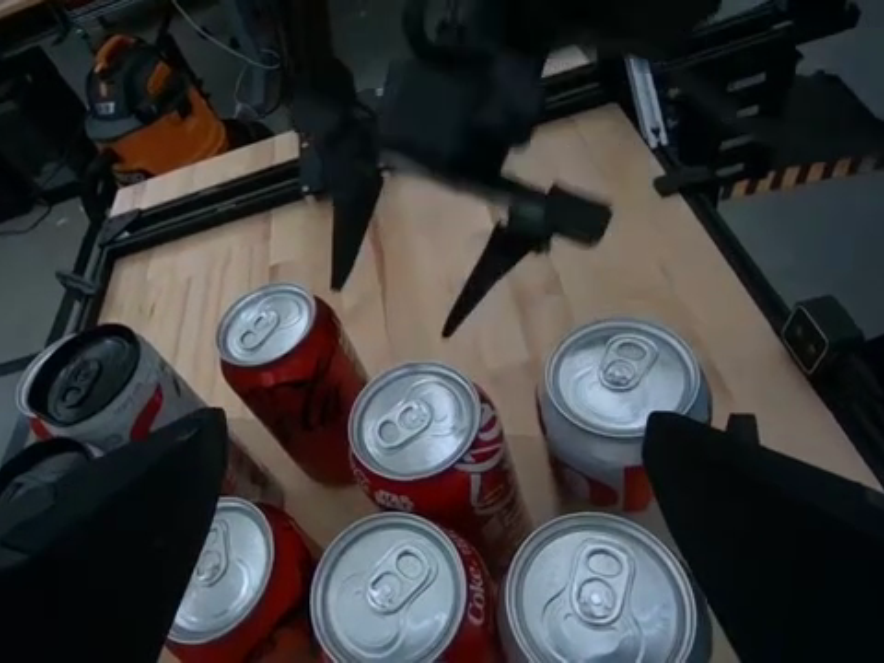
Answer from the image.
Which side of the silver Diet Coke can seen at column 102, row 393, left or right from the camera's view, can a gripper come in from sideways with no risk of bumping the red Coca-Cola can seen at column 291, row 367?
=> left
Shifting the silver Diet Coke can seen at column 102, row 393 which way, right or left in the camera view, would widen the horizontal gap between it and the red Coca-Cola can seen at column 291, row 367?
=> left
